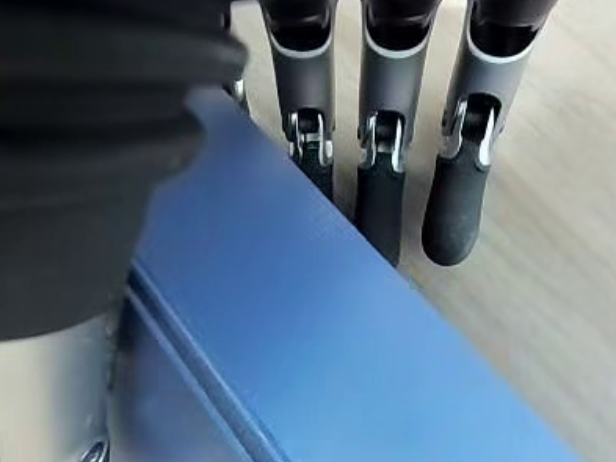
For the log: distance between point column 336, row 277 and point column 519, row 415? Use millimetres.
Approximately 42 mm
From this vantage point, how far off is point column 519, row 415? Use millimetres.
Approximately 94 mm
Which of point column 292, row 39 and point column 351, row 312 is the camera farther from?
Point column 292, row 39
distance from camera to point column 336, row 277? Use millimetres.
Approximately 96 mm
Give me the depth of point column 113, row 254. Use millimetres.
Approximately 63 mm
